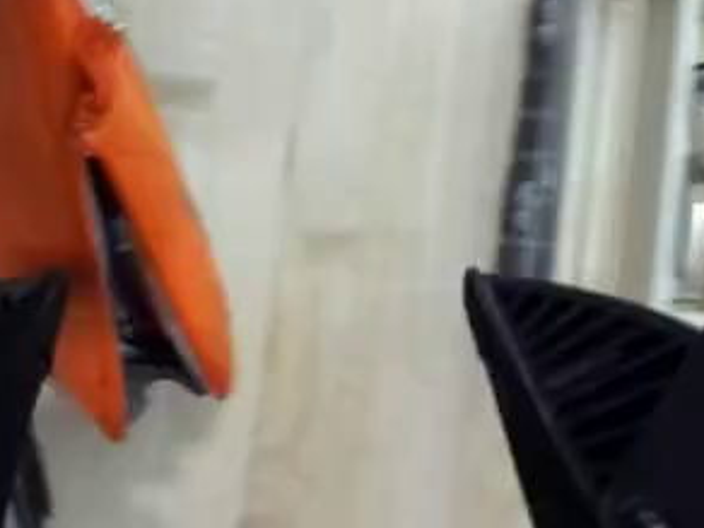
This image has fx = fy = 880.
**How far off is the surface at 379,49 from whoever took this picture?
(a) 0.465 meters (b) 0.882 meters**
a

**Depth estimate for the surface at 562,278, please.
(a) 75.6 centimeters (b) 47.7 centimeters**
b

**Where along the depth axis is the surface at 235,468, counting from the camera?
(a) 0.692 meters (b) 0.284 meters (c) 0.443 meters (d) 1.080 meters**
c

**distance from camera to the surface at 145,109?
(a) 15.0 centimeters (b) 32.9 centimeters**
b

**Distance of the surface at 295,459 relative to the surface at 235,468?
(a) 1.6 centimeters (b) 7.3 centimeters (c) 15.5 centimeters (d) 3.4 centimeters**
d

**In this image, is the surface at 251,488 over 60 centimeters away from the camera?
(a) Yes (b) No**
b

